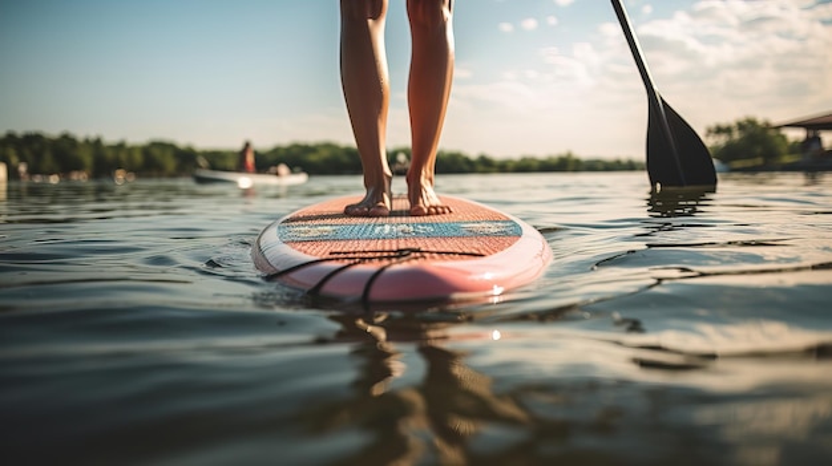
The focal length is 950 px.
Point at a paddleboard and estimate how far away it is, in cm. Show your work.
Position in the image: (400, 252)
Endpoints: (251, 252), (549, 252)
Apparent size = 549 − 251 = 298 px
Actual size ≈ 76.0 cm
Distance = focal length × actual size ÷ apparent size = 950 × 76.0 ÷ 298 = 242.3 cm
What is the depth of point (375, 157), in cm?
300.1
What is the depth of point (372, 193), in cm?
300.7
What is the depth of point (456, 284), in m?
2.248
